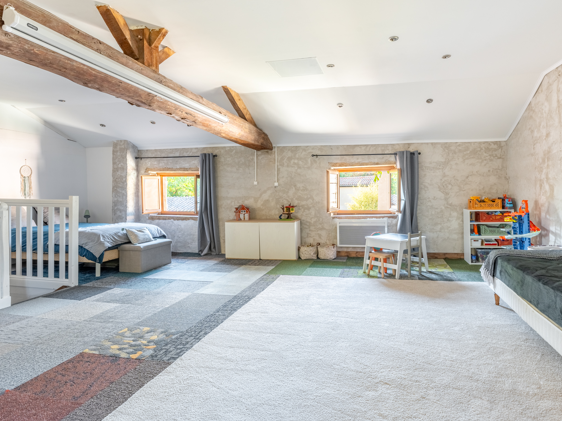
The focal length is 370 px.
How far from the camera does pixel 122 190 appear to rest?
740 cm

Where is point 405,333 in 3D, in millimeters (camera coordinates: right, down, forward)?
(1012, 1003, 2960)

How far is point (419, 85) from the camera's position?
4.85 meters

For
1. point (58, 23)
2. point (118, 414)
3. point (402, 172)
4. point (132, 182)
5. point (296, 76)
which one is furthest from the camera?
point (132, 182)

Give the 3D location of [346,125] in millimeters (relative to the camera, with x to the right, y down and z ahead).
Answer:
(1104, -1429, 6111)

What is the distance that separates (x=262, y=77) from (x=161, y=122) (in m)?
2.68

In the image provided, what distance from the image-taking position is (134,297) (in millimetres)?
4262

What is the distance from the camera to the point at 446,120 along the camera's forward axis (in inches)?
224

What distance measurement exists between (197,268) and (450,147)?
15.6 ft

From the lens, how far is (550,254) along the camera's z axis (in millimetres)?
3269

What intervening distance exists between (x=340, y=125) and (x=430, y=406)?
15.9 ft

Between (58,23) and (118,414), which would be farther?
(58,23)

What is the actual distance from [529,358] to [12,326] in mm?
4142

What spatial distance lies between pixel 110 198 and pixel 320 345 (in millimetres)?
6324

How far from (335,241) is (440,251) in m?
1.87

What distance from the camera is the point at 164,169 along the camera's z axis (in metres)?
7.54

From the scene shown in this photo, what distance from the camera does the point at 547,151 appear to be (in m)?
4.54

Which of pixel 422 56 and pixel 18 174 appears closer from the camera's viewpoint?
pixel 422 56

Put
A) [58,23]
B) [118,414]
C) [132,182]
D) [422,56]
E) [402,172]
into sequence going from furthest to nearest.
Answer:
[132,182] → [402,172] → [422,56] → [58,23] → [118,414]

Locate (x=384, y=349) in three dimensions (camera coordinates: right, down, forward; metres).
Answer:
(0.76, 1.02, 2.69)

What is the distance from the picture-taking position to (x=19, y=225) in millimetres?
4488

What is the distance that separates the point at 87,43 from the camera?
9.08 ft

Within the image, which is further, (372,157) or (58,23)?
(372,157)
